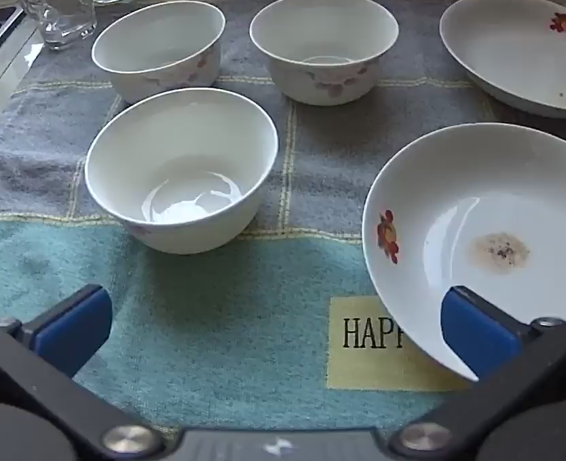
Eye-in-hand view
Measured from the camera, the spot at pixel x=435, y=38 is 0.422 metres away.
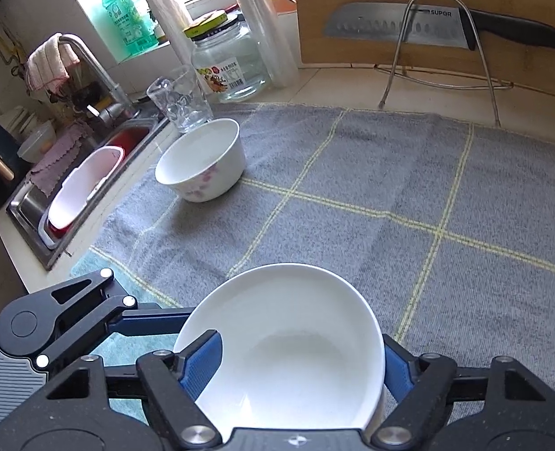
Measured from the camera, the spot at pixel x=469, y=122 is 0.313 metres away.
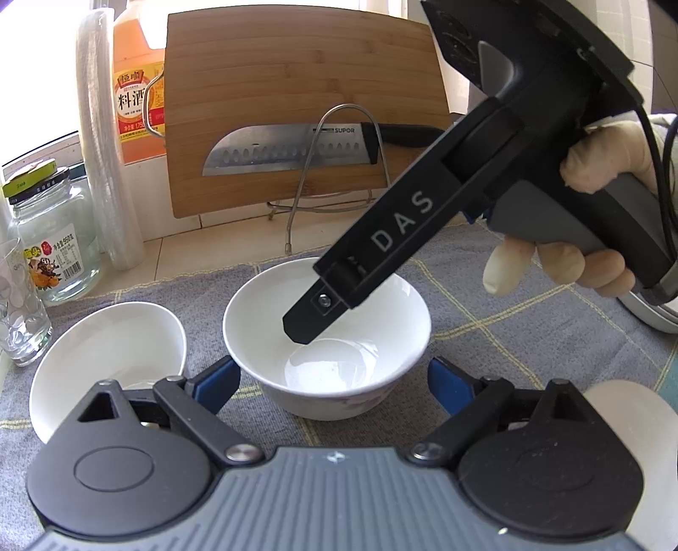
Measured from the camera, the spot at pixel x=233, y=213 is 0.396 metres away.
